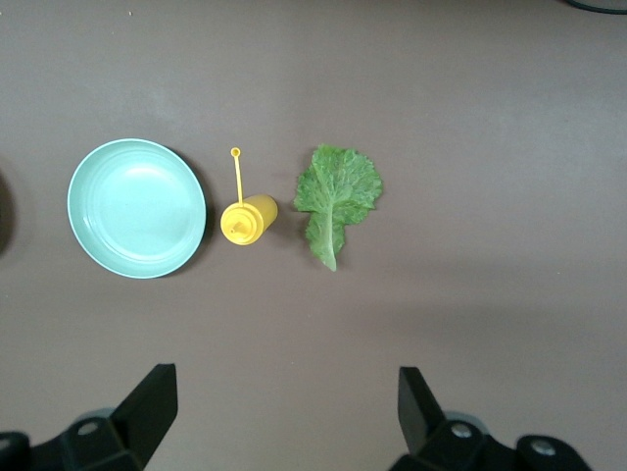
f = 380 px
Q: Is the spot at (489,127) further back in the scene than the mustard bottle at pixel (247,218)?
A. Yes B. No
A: A. Yes
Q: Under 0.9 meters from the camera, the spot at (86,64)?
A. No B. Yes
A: B. Yes
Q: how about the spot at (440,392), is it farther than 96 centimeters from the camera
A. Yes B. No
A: B. No
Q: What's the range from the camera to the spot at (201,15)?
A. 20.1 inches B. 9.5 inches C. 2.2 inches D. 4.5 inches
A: A. 20.1 inches
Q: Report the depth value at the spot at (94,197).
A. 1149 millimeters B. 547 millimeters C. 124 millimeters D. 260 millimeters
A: B. 547 millimeters
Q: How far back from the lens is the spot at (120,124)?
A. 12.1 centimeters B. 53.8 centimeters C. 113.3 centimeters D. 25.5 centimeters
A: B. 53.8 centimeters
